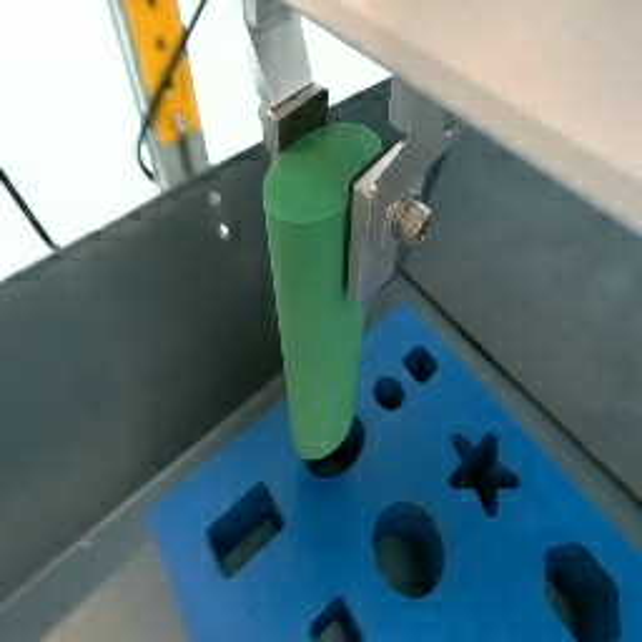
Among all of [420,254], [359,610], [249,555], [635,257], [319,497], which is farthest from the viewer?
[420,254]

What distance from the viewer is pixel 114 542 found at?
284 millimetres

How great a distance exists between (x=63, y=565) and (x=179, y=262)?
18.3 centimetres

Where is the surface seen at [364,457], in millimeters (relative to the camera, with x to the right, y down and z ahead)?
(34, 69, 262)

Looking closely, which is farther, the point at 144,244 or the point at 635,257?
the point at 635,257

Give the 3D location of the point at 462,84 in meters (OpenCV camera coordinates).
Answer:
(0.027, -0.032, 0.071)

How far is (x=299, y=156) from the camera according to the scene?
0.134 meters

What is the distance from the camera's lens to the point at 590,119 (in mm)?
59

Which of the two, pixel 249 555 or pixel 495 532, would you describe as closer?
pixel 495 532

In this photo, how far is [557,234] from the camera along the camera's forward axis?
331mm

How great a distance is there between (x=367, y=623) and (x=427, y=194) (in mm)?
305

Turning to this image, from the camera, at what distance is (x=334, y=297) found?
0.145 m

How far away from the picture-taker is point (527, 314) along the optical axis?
34.3cm

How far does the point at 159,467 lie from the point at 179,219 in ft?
0.489

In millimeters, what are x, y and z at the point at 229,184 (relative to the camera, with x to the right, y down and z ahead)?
(-59, -72, 276)

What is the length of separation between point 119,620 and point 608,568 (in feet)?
1.004

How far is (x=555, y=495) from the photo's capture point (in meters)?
0.248

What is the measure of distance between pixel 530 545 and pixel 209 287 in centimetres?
24.6

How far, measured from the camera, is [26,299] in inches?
8.73

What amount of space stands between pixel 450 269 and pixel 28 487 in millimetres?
368

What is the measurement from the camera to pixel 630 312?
0.299m

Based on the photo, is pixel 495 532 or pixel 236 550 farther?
pixel 236 550

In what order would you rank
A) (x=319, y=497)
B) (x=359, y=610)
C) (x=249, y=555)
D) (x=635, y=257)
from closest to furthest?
1. (x=359, y=610)
2. (x=319, y=497)
3. (x=249, y=555)
4. (x=635, y=257)
